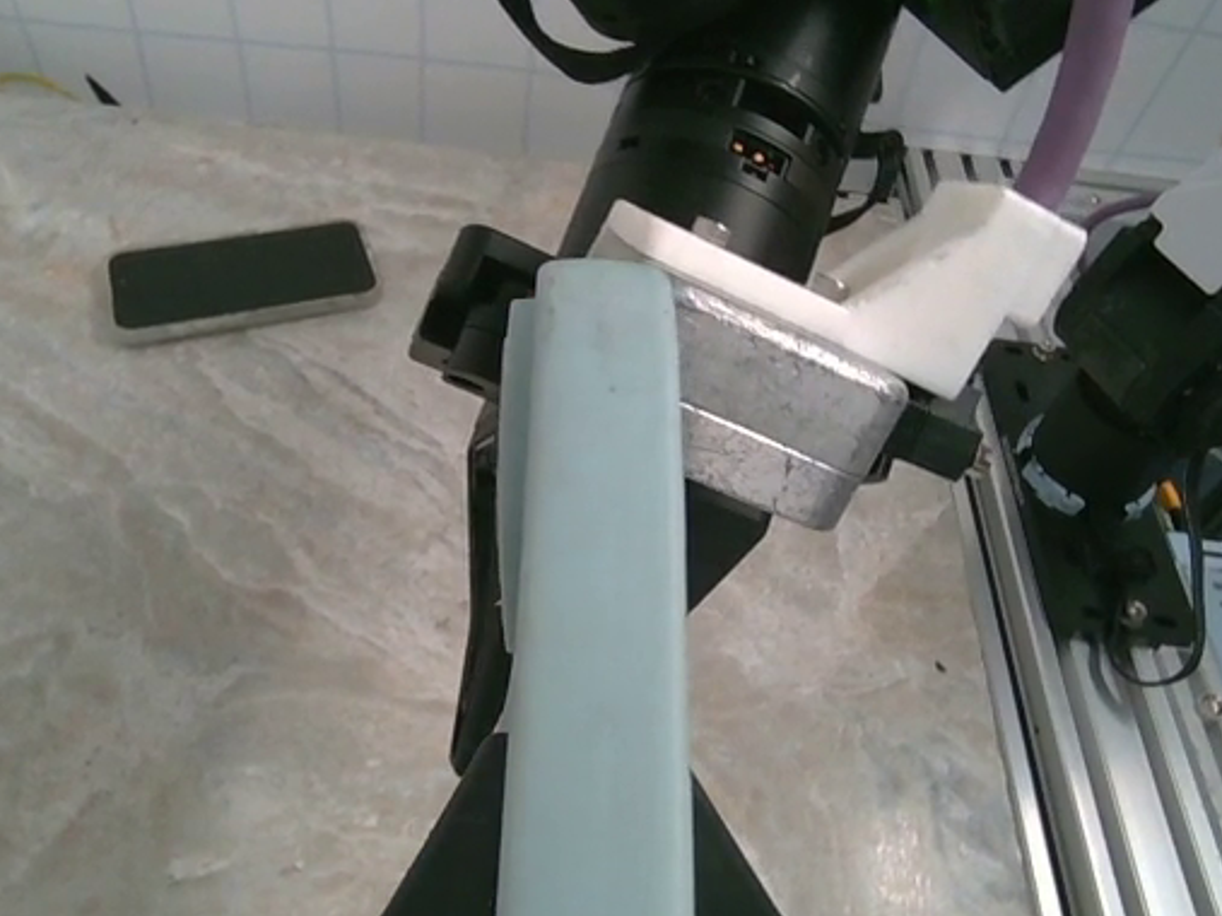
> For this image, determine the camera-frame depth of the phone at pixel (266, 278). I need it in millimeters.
546
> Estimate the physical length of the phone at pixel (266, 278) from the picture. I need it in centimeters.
14.4
